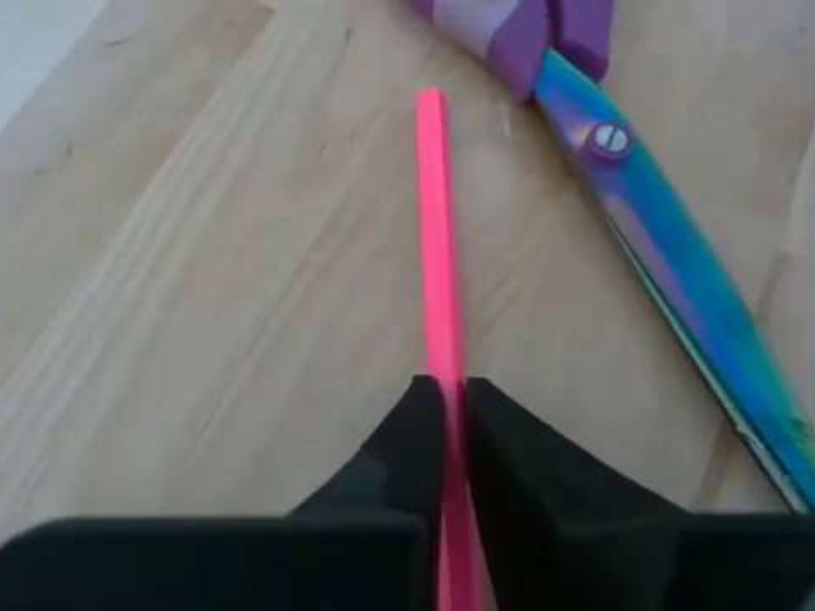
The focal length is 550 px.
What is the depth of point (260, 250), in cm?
11.1
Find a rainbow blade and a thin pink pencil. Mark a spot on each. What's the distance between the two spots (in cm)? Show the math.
Rainbow blade: pixel (685, 279), depth ≈ 9.6 cm
Thin pink pencil: pixel (459, 540), depth ≈ 9.4 cm
Offset across the image ≈ 6.0 cm
Depth offset = 9.6 - 9.4 = 0.2 cm
Straight-line distance = sqrt(offset across the image^2 + depth offset^2) = sqrt(6.0^2 + 0.2^2) = 6.0 cm
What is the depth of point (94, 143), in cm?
12.2
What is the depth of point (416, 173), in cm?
11.3
